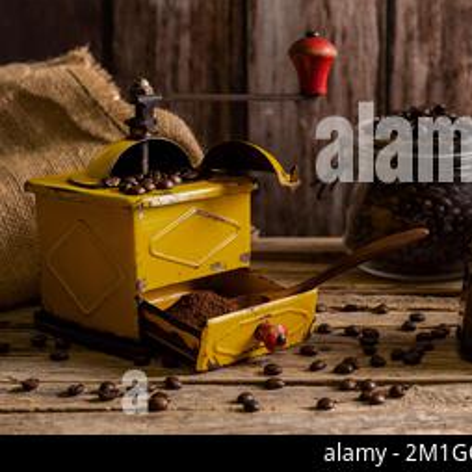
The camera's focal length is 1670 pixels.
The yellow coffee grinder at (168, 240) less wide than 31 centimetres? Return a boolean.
true
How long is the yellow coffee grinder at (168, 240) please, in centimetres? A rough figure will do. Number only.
25
